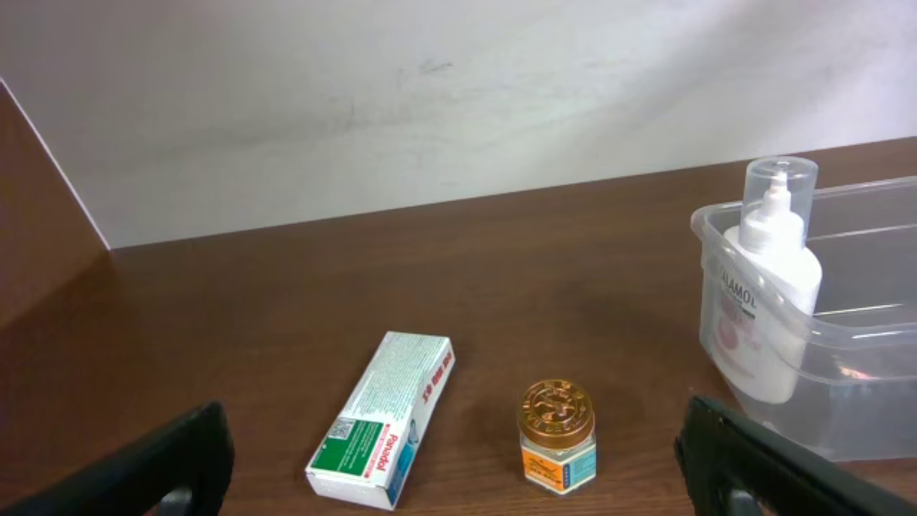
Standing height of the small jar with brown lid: 52 mm
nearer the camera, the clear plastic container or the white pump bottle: the clear plastic container
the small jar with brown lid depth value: 236 mm
